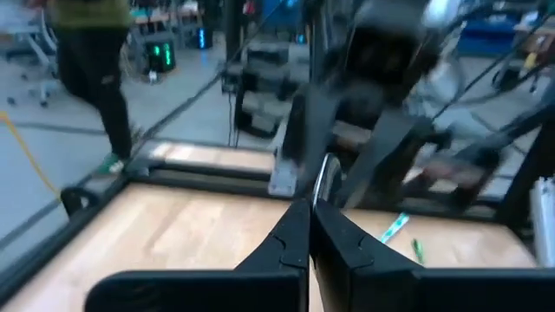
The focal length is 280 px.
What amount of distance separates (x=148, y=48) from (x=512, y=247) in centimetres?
494.2

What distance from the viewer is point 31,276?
1.201 feet

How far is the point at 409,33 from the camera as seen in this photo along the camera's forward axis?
0.594 feet

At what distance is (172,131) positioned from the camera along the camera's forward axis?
8.991 ft

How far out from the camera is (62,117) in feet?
9.516

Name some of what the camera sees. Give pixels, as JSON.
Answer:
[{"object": "spoon handle", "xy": [323, 176]}]

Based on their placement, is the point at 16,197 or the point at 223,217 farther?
the point at 16,197

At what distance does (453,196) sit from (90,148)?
2.797 metres

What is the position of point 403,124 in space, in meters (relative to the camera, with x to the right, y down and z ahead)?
(0.079, -0.022, 0.179)

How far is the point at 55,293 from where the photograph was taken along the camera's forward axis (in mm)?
351

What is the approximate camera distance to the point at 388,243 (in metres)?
0.454

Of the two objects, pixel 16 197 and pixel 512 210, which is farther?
pixel 16 197

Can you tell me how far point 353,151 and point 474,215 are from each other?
17.16 inches

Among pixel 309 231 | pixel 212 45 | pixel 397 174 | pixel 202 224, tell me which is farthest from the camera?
pixel 212 45

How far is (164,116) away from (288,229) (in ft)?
10.690

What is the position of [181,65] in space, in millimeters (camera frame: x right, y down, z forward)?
(-1772, -1689, 5050)

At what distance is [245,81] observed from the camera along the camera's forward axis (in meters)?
0.240

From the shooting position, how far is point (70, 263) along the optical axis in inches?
15.35
